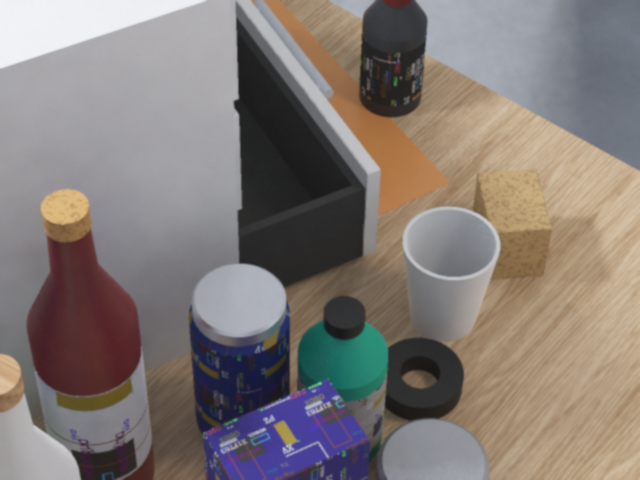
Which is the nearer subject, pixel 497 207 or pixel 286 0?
pixel 497 207

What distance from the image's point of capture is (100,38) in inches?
40.57

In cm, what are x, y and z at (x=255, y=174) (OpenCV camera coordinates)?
(-5.7, -5.8, 143.0)

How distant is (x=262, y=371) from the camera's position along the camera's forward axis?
1173mm

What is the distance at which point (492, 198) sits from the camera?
1351 millimetres

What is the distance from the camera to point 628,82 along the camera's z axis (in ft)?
9.57

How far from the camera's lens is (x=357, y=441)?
107.3cm

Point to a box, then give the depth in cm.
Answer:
[515,221], 133.4 cm

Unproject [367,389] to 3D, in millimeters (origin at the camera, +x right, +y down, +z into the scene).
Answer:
(35, 109, 1170)

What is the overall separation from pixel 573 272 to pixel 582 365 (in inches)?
3.91

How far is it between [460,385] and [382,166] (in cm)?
26.4

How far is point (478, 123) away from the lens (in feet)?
4.91

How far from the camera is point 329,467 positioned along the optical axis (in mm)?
1072

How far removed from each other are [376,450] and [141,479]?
183mm

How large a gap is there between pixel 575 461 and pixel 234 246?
0.31 metres

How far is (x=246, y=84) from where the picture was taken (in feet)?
4.80

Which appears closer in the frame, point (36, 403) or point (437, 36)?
point (36, 403)

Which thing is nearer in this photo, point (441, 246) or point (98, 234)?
point (98, 234)
